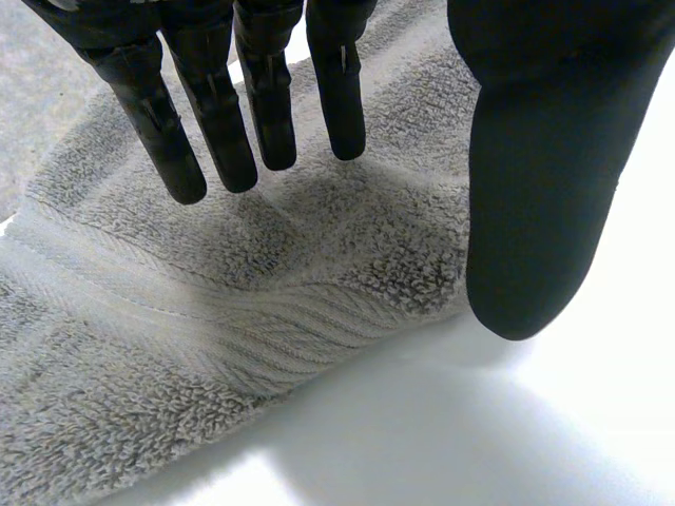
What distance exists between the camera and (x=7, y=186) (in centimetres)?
54.3

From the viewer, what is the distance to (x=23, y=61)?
522 mm

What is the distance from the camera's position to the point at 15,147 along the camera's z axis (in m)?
0.54

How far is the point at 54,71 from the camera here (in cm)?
54.3

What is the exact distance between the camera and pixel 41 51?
1.739 ft

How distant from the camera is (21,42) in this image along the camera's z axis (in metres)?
0.52
